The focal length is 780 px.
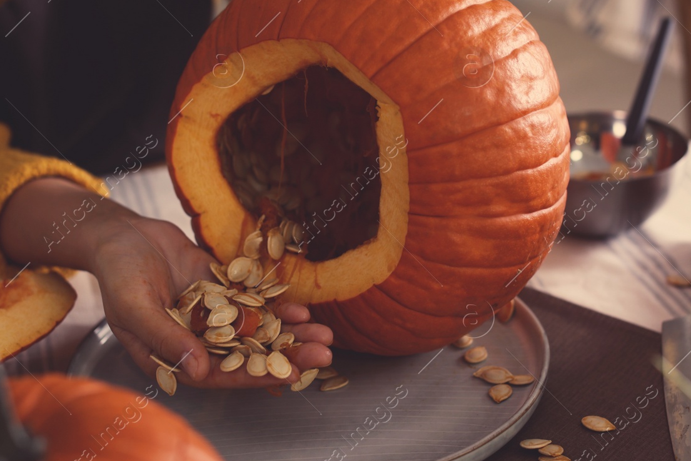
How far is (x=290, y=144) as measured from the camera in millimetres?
817

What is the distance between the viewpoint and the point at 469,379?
2.26 feet

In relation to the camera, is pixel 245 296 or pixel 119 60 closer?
pixel 245 296

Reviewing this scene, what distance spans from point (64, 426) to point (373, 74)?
1.20ft

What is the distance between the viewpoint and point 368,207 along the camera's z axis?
0.80 m

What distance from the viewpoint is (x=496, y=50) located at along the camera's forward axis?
0.61 m

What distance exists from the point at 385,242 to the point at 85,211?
0.34m

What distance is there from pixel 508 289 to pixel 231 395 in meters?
0.26

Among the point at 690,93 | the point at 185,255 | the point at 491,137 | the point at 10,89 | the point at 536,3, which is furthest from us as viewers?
the point at 536,3

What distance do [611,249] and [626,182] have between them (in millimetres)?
88

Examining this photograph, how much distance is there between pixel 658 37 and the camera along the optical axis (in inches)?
40.5

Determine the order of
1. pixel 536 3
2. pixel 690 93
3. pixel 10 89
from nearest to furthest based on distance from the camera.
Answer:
pixel 10 89 < pixel 690 93 < pixel 536 3

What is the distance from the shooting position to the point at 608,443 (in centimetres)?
62

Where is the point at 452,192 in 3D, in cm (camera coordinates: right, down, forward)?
(9, -3, 62)

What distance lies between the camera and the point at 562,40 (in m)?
3.48

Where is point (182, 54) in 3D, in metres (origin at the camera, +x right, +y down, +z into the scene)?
(-0.27, -0.29, 1.29)

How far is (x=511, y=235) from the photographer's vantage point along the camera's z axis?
0.64 metres

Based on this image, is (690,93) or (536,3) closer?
(690,93)

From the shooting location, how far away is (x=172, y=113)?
74cm

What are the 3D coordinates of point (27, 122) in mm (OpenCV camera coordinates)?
(-482, -164, 1178)

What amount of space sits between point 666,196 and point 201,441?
0.69m

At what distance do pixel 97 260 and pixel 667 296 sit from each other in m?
0.58

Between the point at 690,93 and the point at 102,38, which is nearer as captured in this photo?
the point at 102,38
